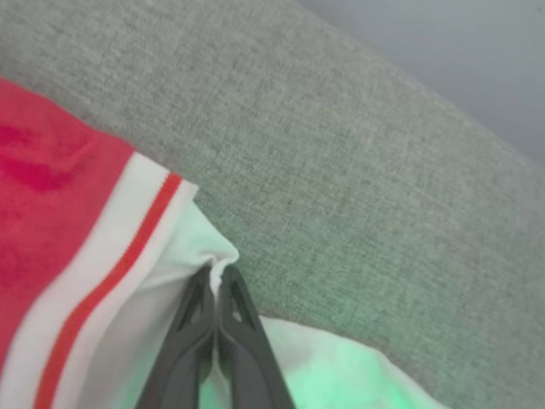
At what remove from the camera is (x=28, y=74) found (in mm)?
97

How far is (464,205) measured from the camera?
137 millimetres

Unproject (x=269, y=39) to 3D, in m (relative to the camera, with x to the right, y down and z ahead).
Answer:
(-0.001, -0.057, 0.123)

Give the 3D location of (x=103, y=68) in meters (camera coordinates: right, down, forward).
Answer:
(-0.055, -0.045, 0.105)

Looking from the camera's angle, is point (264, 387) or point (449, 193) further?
point (449, 193)

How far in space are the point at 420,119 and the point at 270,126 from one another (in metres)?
0.056

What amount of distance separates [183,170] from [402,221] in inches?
3.07

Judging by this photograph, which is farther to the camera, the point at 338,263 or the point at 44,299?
the point at 338,263

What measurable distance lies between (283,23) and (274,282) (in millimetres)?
90

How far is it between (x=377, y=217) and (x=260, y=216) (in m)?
0.042

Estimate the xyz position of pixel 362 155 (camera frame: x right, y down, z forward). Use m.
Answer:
(0.030, -0.017, 0.128)

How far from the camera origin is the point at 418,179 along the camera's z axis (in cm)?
13.3

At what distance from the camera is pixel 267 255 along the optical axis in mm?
114

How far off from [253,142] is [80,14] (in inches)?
2.81

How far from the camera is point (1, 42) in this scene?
9.6cm

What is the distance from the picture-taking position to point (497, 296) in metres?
0.137

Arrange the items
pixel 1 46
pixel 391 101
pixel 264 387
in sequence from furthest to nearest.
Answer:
pixel 391 101 → pixel 1 46 → pixel 264 387

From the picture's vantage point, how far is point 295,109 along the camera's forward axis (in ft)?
0.402

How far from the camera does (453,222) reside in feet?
0.445

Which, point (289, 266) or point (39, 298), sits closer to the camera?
point (39, 298)

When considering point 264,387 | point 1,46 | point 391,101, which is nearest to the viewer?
point 264,387

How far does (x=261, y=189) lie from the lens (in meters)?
0.116
